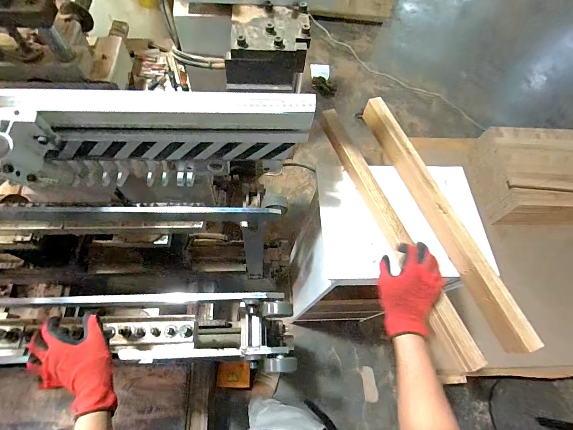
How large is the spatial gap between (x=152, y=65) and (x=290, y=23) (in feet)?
2.039

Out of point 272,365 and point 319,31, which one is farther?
point 319,31

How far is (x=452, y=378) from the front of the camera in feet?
4.126

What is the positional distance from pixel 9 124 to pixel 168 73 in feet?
1.720

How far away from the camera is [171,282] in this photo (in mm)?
1125

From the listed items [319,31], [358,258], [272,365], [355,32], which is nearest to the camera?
[272,365]

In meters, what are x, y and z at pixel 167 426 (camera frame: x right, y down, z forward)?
(-0.384, 0.684, 0.923)

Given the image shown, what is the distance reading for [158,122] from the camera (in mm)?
493

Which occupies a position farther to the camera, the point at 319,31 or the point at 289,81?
the point at 319,31

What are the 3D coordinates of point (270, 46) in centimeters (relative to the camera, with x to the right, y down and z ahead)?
(-2.3, -22.7, 41.5)

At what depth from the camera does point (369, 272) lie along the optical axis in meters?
0.689

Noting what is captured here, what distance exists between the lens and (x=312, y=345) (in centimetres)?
136.4

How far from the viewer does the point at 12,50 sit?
0.635m

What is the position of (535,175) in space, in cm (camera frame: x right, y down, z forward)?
(111.6, -17.4, 140.8)

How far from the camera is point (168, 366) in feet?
3.267

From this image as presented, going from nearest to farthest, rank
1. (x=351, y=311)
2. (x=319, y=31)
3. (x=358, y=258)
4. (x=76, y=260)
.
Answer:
1. (x=358, y=258)
2. (x=76, y=260)
3. (x=351, y=311)
4. (x=319, y=31)

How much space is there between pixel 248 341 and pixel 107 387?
0.871ft

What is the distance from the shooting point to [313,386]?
1.309 metres

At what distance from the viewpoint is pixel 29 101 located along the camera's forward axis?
0.430m

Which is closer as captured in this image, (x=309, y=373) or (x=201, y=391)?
(x=201, y=391)

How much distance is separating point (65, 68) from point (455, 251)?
3.179 feet

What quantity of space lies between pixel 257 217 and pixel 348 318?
0.653m

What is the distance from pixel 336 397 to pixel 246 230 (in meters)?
0.861
